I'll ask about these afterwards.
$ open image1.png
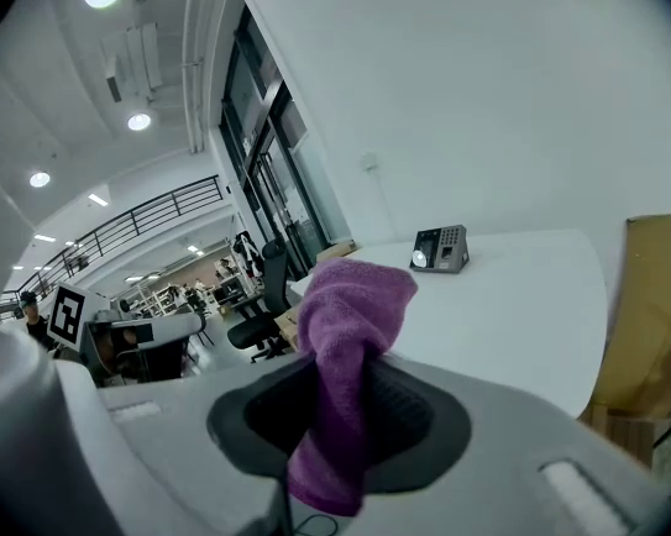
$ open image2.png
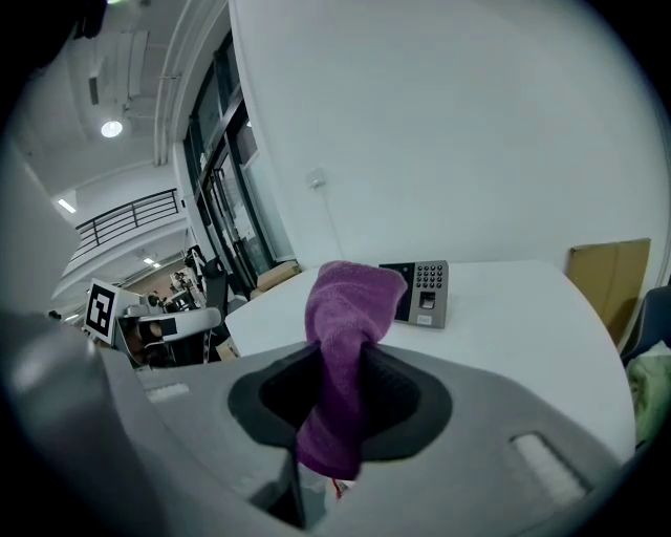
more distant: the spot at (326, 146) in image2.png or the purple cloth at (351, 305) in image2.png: the spot at (326, 146) in image2.png
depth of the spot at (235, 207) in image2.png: 207.8 centimetres
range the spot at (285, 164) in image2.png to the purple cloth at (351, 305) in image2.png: 104.5 centimetres
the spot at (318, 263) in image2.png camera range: 102.3 centimetres
